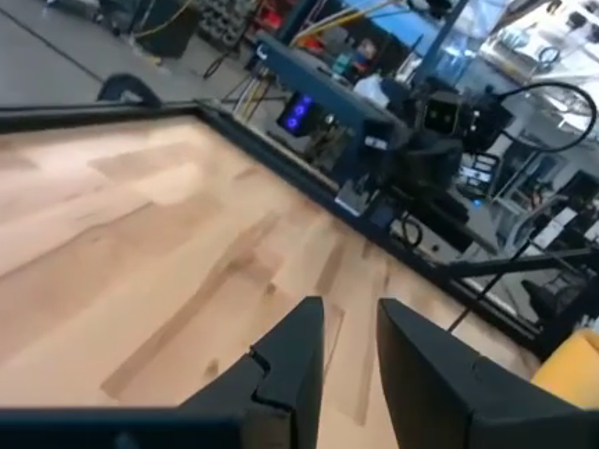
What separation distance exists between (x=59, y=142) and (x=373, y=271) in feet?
1.43

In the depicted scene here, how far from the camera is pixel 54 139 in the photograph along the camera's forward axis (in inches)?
18.73

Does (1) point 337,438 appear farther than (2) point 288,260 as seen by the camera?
No

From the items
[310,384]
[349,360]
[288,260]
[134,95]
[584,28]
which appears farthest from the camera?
[584,28]

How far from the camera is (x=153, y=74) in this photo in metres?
3.98

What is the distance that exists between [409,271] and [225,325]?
0.45 metres

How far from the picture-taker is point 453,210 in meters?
1.04

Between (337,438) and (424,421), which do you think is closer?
(424,421)

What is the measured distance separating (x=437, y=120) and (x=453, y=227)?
47.8 cm

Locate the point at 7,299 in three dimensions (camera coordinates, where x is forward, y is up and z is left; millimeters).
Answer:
(291, -48, 188)

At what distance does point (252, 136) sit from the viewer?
82.5 cm

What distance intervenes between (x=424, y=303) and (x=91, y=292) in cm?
49.1

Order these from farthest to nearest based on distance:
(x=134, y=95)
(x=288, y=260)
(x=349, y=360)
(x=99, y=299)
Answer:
1. (x=134, y=95)
2. (x=288, y=260)
3. (x=349, y=360)
4. (x=99, y=299)

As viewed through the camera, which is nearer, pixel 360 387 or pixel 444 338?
pixel 444 338

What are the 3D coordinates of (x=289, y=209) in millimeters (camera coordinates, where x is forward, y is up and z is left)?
(687, 23, 14)

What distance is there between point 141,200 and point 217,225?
8.9 centimetres

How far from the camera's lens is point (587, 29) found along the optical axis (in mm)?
4241

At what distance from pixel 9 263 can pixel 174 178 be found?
26.0cm

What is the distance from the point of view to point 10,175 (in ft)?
1.28

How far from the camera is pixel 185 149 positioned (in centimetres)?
65.3

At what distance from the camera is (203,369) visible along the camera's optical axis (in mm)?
333

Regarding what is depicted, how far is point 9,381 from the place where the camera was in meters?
0.25

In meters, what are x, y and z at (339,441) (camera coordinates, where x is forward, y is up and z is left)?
(0.346, -0.170, -0.032)
